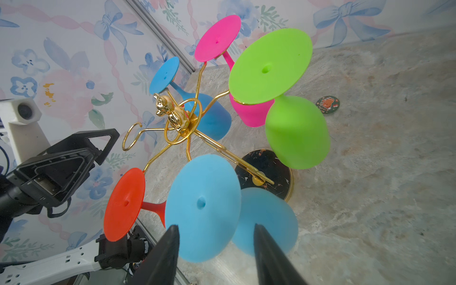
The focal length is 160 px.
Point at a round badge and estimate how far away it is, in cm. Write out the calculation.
Location: (328, 103)
Edge pixels: (323, 97), (334, 111)
Size in pixels = √((334 - 323)² + (111 - 97)²) = 18 px
Actual size ≈ 4.5 cm
Depth = focal length · actual size / size in pixels = 160 · 4.5 / 18 = 40.0 cm
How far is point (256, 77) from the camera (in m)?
0.150
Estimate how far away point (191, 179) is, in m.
0.136
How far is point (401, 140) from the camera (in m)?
0.304
